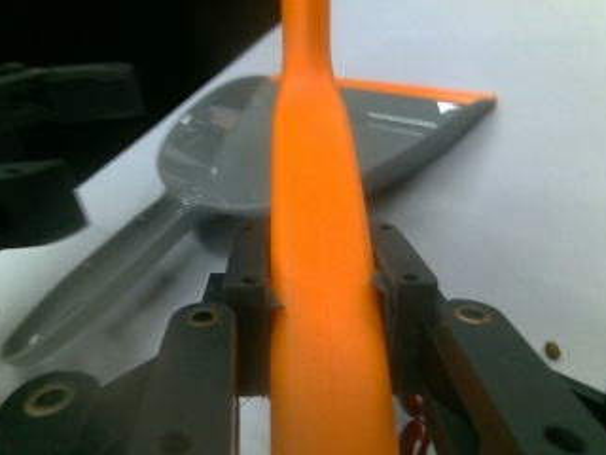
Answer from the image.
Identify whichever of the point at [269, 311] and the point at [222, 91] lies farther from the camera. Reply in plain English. Probably the point at [222, 91].
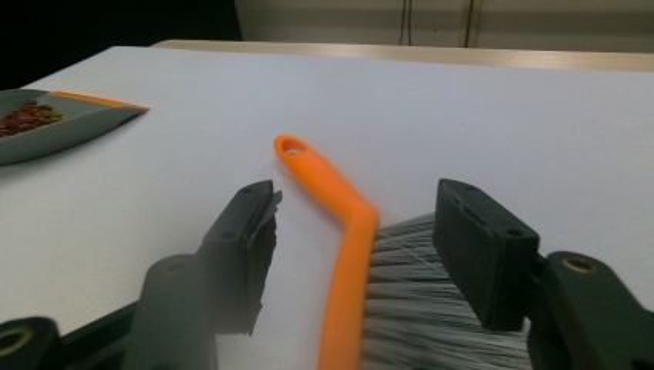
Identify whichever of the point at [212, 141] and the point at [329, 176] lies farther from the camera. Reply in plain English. Probably the point at [212, 141].
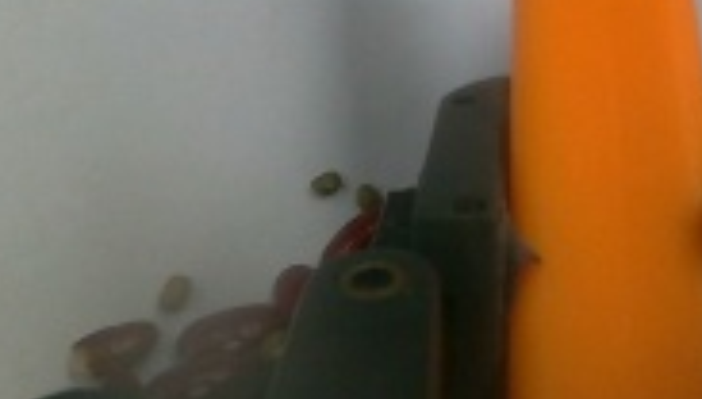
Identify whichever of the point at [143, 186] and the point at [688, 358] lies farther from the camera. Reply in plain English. Probably the point at [143, 186].
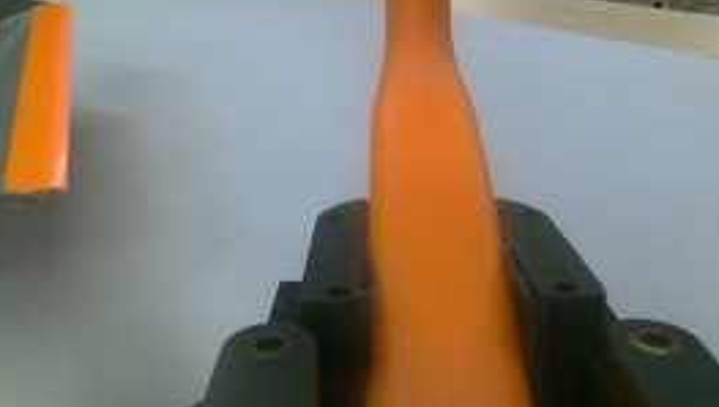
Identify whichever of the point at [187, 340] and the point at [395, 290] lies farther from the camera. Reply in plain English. Probably the point at [187, 340].
